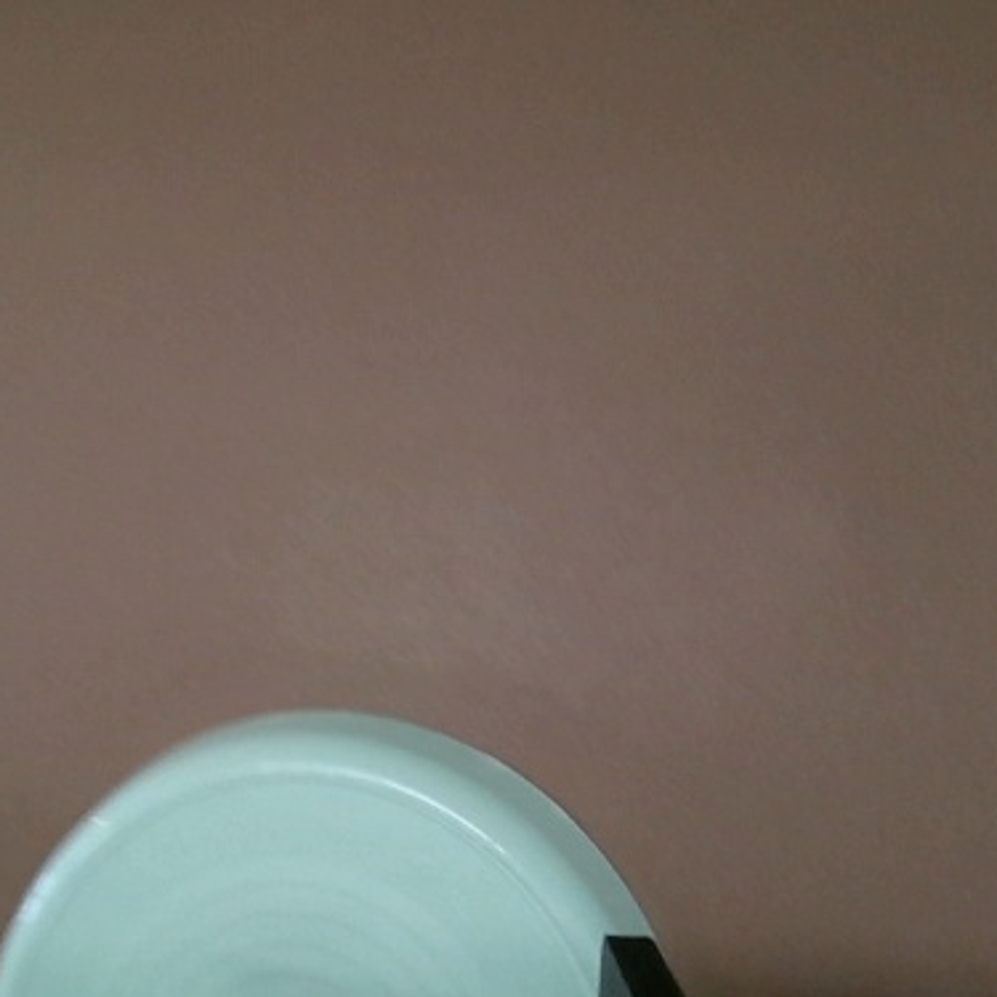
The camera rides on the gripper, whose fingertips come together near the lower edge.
Looking down the gripper's axis, how far ahead of the tips is the pale green plate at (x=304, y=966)?
Answer: The pale green plate: 7.2 centimeters.
